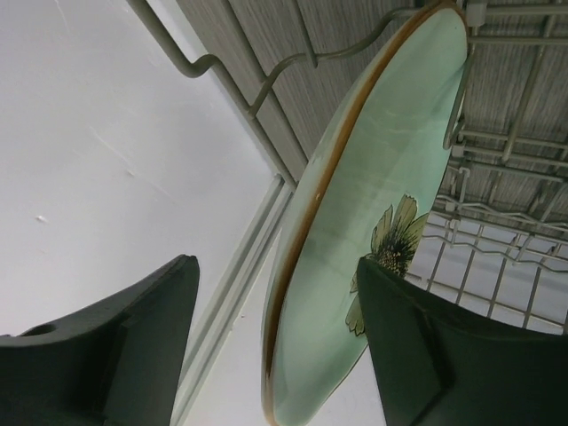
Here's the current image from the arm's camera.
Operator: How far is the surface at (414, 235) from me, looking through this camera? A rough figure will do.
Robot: approx. 25 centimetres
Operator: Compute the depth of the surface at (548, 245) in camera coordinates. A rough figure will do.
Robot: approx. 30 centimetres
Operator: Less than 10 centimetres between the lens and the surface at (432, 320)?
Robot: yes
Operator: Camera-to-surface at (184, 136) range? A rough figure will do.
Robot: approx. 33 centimetres
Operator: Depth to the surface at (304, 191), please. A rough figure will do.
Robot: approx. 9 centimetres
